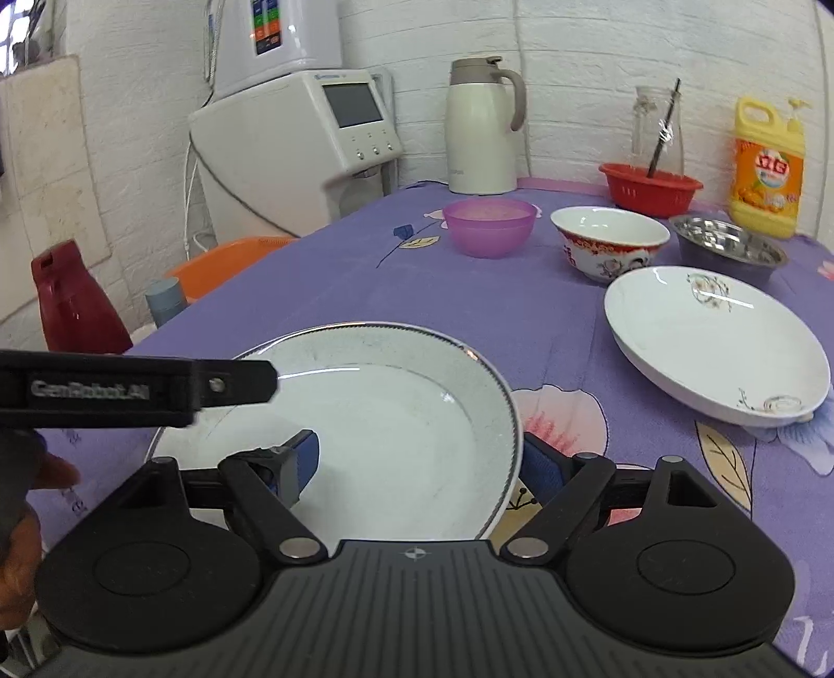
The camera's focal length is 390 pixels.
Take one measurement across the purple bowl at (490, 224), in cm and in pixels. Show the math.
True size ≈ 8.5 cm
Opposite edges: (448, 228), (533, 228)
Size in pixels = 533 − 448 = 85 px
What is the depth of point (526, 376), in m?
0.225
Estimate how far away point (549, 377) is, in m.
0.221
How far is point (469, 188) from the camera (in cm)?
64.9
